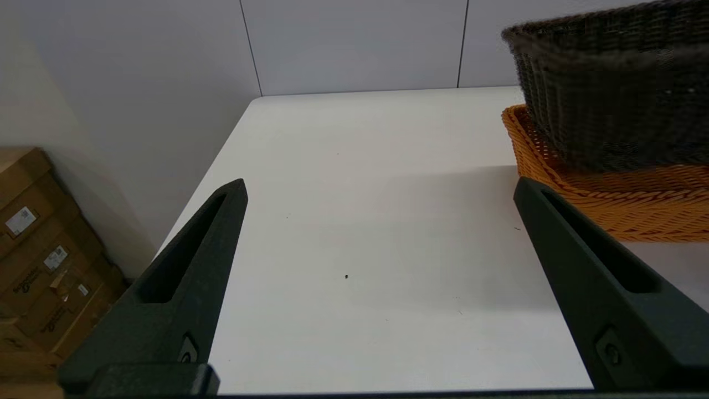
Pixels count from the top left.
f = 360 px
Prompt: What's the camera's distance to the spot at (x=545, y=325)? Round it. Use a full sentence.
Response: Looking through the camera, the spot at (x=545, y=325) is about 32 cm away.

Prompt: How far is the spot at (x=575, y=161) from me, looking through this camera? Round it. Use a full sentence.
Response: In camera coordinates, the spot at (x=575, y=161) has a depth of 34 cm.

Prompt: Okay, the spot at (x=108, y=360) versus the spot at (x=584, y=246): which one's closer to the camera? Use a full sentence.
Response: Of the spot at (x=584, y=246) and the spot at (x=108, y=360), the one nearer the lens is the spot at (x=108, y=360).

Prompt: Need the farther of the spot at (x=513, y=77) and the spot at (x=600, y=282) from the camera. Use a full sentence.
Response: Between the spot at (x=513, y=77) and the spot at (x=600, y=282), the object deeper in the scene is the spot at (x=513, y=77).

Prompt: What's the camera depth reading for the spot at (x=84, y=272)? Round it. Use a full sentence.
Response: From where the picture was taken, the spot at (x=84, y=272) is about 105 cm away.

